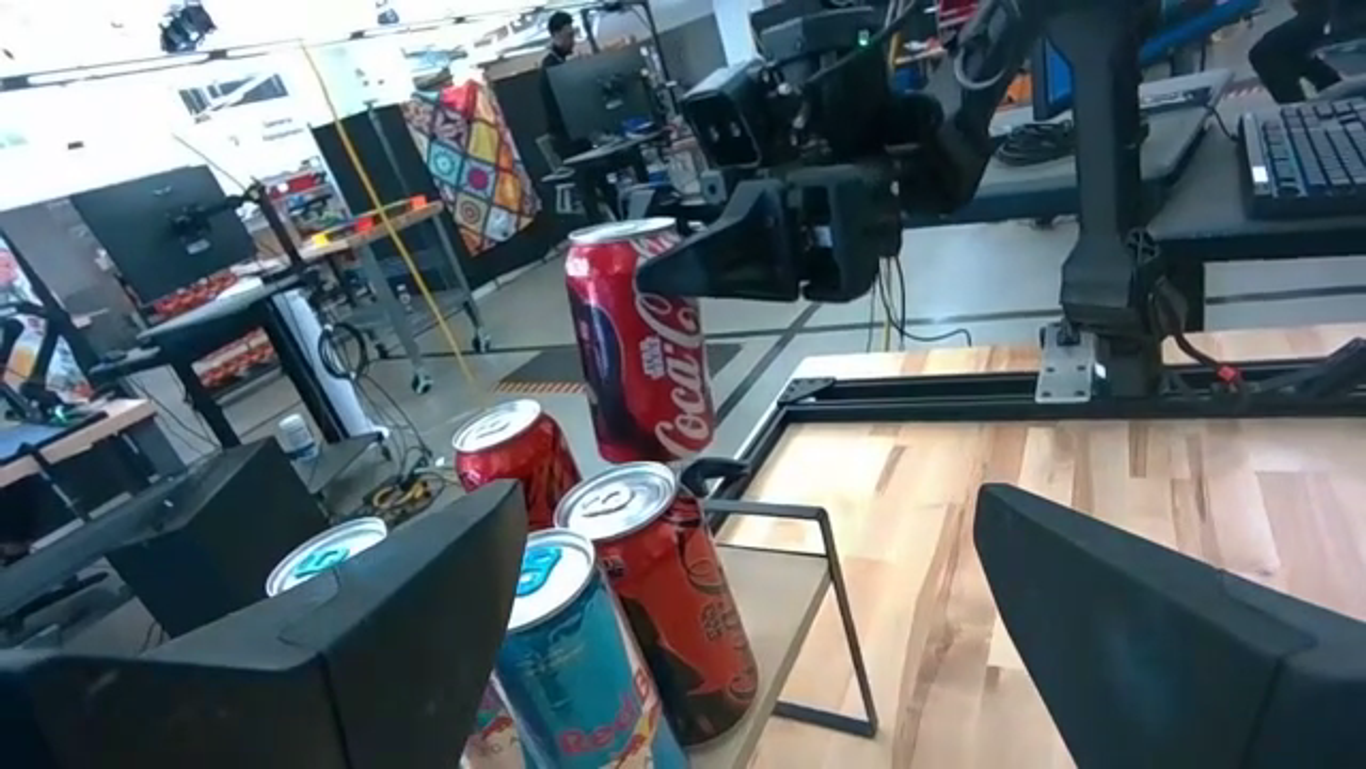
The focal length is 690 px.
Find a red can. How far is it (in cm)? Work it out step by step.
Pixel: (637, 330)
Opposite edges: (581, 352), (701, 331)
Apparent size = sqrt((701 - 581)**2 + (352 - 331)**2) = 122 px
True size ~ 6.0 cm
Depth = focal length * true size / apparent size = 690 * 6.0 / 122 = 33.9 cm
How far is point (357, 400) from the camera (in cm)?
337.6
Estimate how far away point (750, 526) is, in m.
0.688
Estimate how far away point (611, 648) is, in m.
0.235
